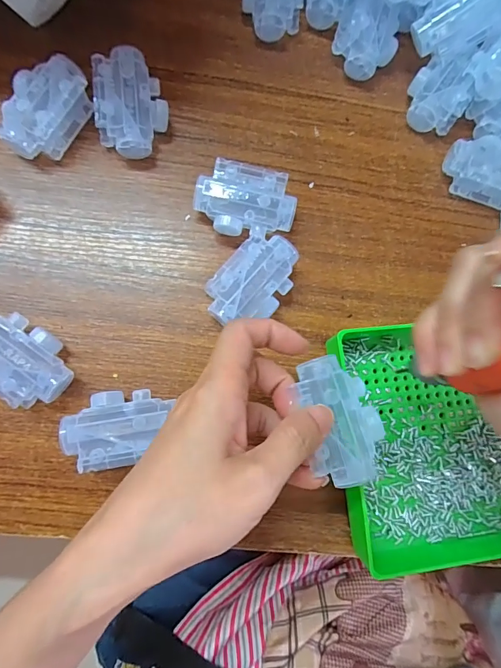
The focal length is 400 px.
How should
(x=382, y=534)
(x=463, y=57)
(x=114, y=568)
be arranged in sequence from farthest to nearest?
(x=463, y=57), (x=382, y=534), (x=114, y=568)

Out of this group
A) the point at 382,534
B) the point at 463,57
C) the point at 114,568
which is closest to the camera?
the point at 114,568

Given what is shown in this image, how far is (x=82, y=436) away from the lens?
0.236 meters

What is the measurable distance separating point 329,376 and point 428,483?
0.117 metres

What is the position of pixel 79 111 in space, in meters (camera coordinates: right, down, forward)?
(-0.122, -0.159, 0.283)

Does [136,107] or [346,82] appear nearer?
[136,107]

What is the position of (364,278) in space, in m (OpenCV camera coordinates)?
(0.086, -0.042, 0.298)

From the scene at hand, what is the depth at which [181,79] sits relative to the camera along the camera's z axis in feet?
0.994

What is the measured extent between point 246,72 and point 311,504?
32.6 centimetres

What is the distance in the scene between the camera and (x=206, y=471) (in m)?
0.163

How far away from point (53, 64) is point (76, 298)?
15.6 cm

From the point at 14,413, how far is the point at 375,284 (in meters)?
0.266

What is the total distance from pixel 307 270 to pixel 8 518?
257mm

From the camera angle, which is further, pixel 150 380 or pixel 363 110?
pixel 363 110

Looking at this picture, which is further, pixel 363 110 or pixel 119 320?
pixel 363 110

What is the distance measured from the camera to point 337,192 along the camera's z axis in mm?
305

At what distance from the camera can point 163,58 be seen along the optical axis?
30.3cm

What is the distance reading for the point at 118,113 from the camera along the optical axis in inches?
10.47

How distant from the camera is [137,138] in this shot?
272 millimetres

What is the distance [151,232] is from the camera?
285 millimetres

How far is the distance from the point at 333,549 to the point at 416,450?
0.088 meters

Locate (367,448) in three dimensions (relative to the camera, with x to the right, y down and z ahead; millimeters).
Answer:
(63, 62, 213)

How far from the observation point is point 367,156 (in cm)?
31.1
